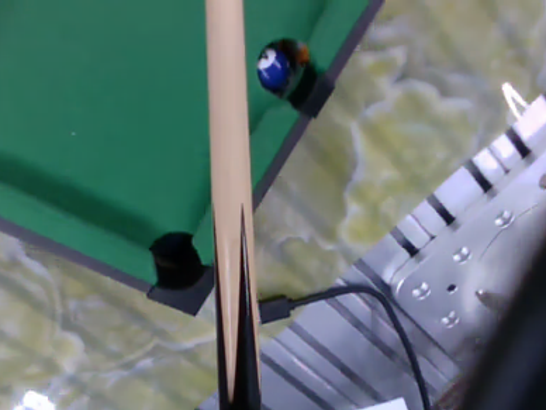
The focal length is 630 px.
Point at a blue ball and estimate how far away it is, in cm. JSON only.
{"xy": [275, 69], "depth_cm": 40.9}
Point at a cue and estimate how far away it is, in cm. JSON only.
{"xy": [231, 231], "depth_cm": 16.8}
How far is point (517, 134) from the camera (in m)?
0.54
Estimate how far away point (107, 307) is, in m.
0.51
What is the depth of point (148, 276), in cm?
45.3
